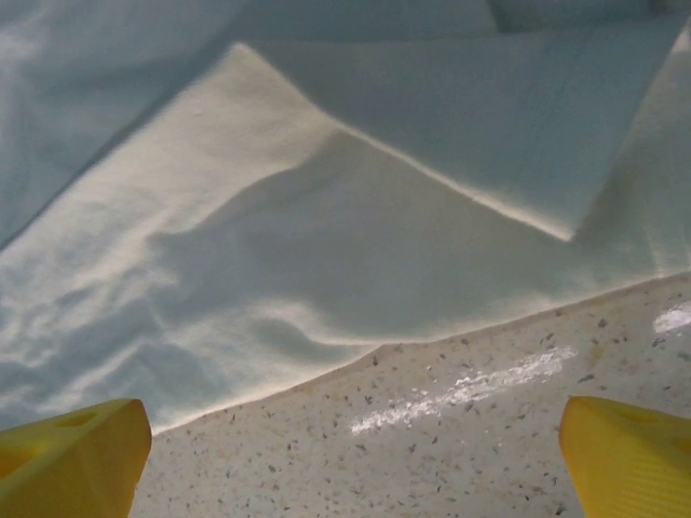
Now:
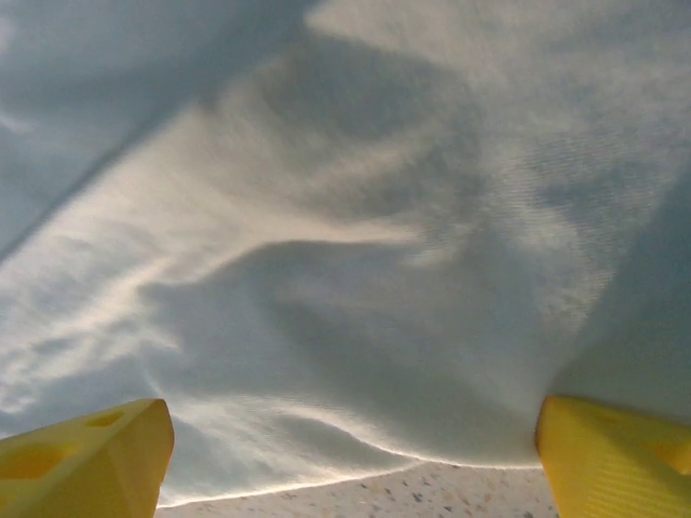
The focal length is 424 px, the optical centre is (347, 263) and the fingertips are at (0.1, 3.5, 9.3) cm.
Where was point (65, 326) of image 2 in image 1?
[85, 278]
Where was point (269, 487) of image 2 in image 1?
[248, 393]
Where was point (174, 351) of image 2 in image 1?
[176, 286]
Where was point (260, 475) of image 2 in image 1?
[240, 382]
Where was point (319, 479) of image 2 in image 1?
[283, 378]
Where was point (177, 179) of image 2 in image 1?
[175, 147]
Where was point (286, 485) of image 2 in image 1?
[259, 388]
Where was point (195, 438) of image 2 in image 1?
[189, 360]
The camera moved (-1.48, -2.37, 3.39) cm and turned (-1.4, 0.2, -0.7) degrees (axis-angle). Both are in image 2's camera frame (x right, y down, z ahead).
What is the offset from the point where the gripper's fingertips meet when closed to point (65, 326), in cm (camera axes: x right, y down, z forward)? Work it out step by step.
Same point in image 1: (85, 278)
Lens distortion: small
Without the rotation = (85, 278) rotated by (1.4, -0.2, 0.7) degrees = (83, 264)
Shift in y = 264 - 326 = -62 px
Pixels from centre = 264 - 263 = 1 px
Depth = (focal length · move down - pixels from centre · move ahead) / shift = (424 · (-2.37) - 1 · 3.39) / (-62) = (-1004.88 - 3.39) / (-62) = -1008.27 / (-62) = 16.3 cm
Right of the camera = (x - centre x) · depth / focal length = (65 - 347) · 16.3 / 424 = -10.8 cm
Down from the camera = (y - centre y) · depth / focal length = (326 - 263) · 16.3 / 424 = 2.4 cm
Offset = (right, down, depth) - fingertips = (-10.8, 2.4, 16.3) - (0.1, 3.5, 9.3) = (-10.9, -1.1, 7.0) cm
Would closing now pinch that exact spot? no
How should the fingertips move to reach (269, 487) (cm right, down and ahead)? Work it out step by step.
Same point in image 1: (248, 393)
Lens distortion: small
Without the rotation = (248, 393) rotated by (1.4, -0.2, 0.7) degrees = (246, 381)
Shift in y = 381 - 487 = -106 px
Pixels from centre = 381 - 263 = 118 px
Depth = (focal length · move down - pixels from centre · move ahead) / shift = (424 · (-2.37) - 118 · 3.39) / (-106) = (-1004.88 - 400.02) / (-106) = -1404.9 / (-106) = 13.3 cm
Right of the camera = (x - centre x) · depth / focal length = (269 - 347) · 13.3 / 424 = -2.4 cm
Down from the camera = (y - centre y) · depth / focal length = (487 - 263) · 13.3 / 424 = 7.0 cm
Offset = (right, down, depth) - fingertips = (-2.4, 7.0, 13.3) - (0.1, 3.5, 9.3) = (-2.5, 3.5, 4.0) cm
Would closing now pinch that exact spot? no
